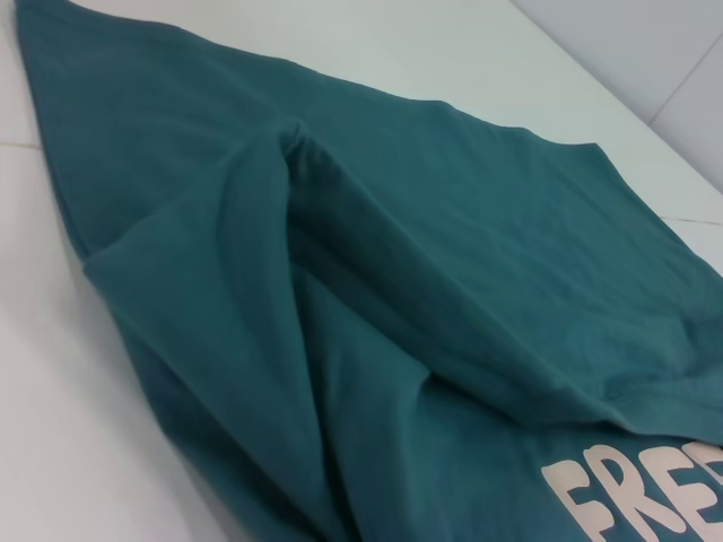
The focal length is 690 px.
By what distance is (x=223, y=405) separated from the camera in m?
0.229

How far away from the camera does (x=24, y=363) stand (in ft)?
0.745

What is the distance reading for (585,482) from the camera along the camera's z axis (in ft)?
1.015

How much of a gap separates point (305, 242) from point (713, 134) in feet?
2.431

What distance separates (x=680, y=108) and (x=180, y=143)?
0.741 meters

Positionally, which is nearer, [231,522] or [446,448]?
[231,522]

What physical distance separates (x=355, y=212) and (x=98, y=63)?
0.188m

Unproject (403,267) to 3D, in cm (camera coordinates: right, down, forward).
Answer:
(2.1, -0.4, 28.8)

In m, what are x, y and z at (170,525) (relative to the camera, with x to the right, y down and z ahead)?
(-0.055, 0.075, 0.209)

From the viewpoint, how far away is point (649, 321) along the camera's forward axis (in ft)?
1.483

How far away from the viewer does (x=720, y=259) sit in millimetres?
641

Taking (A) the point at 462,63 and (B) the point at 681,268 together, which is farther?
(A) the point at 462,63

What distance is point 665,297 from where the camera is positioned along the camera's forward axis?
0.499 meters

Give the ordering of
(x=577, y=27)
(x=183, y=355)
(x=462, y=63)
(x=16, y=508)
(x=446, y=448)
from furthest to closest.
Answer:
(x=577, y=27) → (x=462, y=63) → (x=446, y=448) → (x=183, y=355) → (x=16, y=508)

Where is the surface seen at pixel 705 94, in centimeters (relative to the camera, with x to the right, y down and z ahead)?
(43.3, -22.4, 85.5)

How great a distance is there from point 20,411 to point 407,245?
6.13 inches

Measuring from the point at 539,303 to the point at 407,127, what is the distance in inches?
6.66

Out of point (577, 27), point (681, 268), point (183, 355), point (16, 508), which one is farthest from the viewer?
point (577, 27)

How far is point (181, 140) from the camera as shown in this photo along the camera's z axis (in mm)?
359

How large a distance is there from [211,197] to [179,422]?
0.082 meters

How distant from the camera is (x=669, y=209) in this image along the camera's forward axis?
0.681m

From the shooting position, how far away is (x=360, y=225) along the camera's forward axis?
28.3 cm
